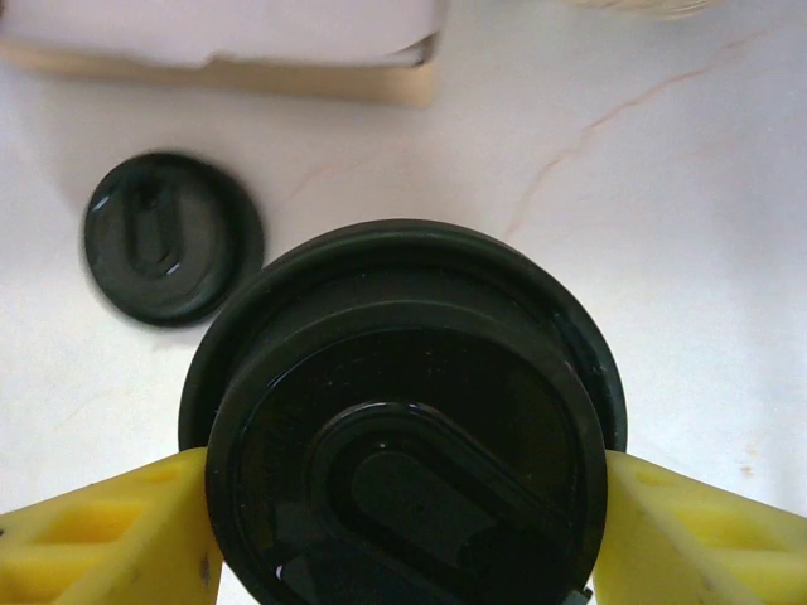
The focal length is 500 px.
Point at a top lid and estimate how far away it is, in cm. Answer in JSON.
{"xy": [172, 227], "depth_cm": 22.9}
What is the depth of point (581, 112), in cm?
24.3
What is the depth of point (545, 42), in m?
0.24
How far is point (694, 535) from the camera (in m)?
0.07
